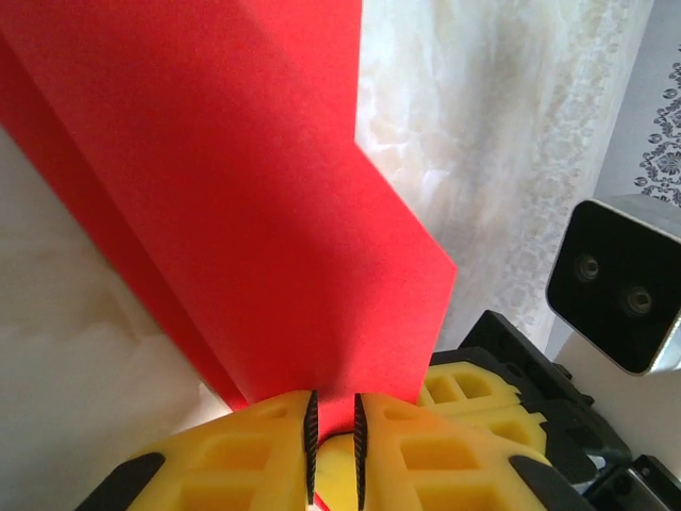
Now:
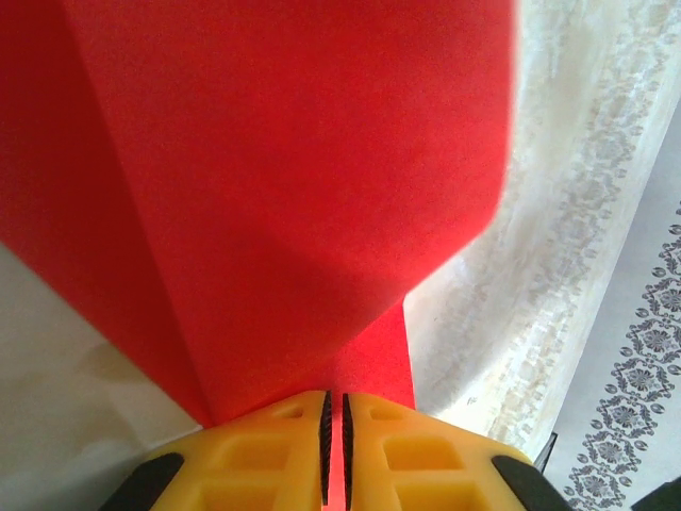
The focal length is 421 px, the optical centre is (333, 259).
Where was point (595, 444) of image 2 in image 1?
hidden
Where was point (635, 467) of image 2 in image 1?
hidden
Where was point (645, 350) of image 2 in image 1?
hidden
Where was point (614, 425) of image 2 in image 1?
hidden
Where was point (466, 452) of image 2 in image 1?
on the gripper
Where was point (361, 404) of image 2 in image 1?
on the gripper
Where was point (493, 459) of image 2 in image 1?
on the gripper
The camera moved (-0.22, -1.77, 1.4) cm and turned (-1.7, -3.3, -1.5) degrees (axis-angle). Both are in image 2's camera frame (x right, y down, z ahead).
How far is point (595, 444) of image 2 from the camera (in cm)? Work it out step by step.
Match in image 1: hidden, so can't triangulate
Depth ≈ 61.0 cm
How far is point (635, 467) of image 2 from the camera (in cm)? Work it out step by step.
Match in image 1: hidden, so can't triangulate
Depth ≈ 58.0 cm
